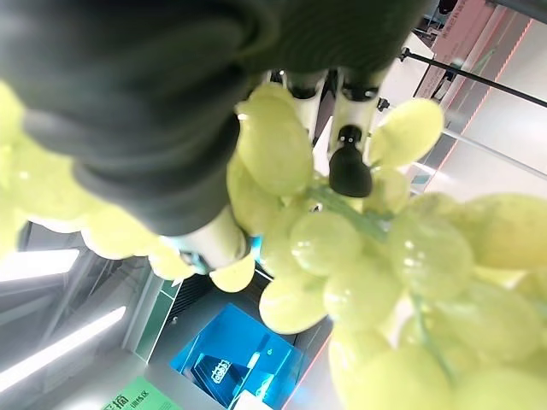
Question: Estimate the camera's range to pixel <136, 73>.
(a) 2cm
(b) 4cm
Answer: b

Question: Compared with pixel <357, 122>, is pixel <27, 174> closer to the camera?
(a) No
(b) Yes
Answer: b

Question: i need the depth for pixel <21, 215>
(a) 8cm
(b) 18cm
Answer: a

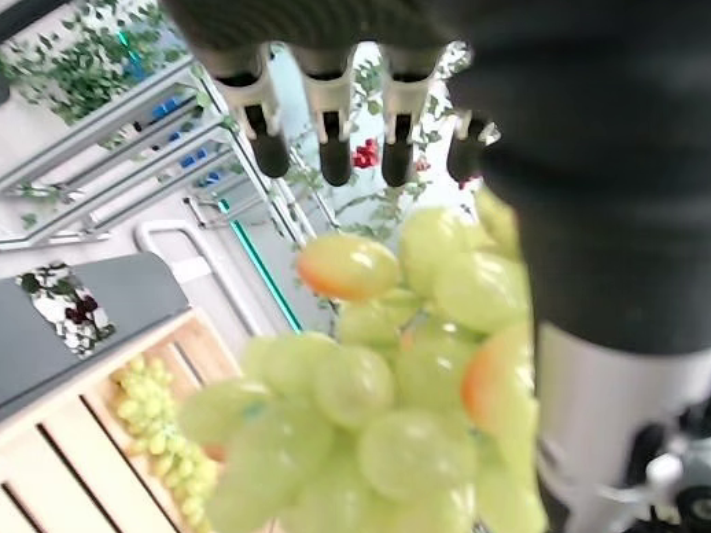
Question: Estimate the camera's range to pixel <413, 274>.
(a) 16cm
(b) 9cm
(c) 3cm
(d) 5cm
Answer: a

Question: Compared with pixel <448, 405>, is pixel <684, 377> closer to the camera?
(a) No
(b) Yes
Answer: b

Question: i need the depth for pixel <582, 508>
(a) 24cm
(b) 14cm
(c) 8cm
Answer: c

